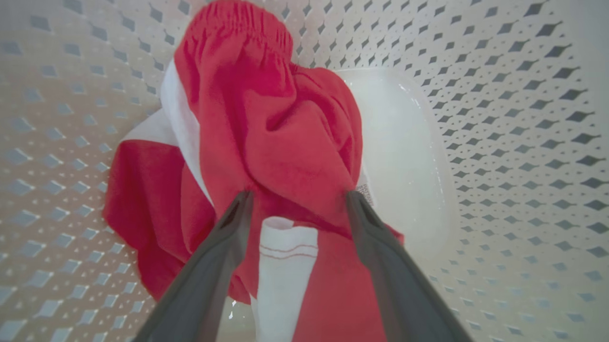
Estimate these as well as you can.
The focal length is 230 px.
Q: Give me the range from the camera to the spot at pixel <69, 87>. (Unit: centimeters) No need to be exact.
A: Approximately 10 centimeters.
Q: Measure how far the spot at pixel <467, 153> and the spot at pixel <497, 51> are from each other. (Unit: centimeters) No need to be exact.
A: I'd say 8 centimeters.
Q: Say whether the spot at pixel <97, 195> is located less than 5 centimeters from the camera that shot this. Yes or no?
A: No
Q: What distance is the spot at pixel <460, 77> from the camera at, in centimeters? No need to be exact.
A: Somewhere near 16 centimeters.
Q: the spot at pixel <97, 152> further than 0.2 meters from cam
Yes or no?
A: No
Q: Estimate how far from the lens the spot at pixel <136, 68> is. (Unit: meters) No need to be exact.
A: Roughly 0.13 meters.
